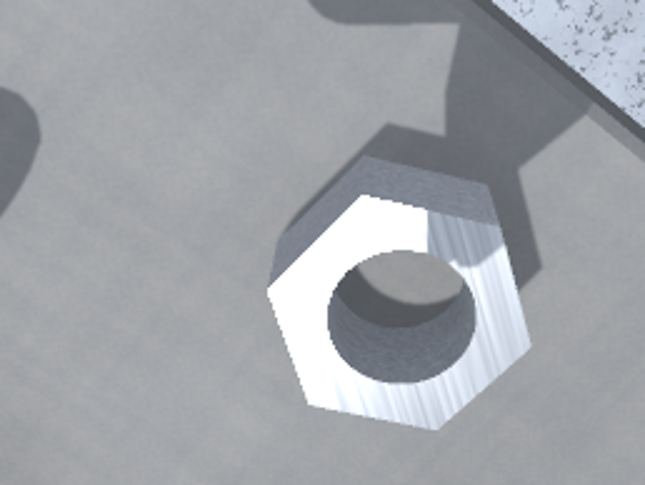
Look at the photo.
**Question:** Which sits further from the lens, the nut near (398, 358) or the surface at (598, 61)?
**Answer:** The farther one is the surface at (598, 61).

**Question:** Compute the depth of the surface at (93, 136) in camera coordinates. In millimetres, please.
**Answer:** 154 millimetres.

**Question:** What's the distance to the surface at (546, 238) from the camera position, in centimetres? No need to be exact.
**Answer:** That's 16 centimetres.

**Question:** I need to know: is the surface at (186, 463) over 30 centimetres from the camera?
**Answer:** no

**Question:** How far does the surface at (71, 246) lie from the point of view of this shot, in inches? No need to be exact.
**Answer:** Depth: 6 inches.

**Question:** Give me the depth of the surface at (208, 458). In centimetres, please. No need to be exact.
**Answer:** The surface at (208, 458) sits about 17 centimetres away.

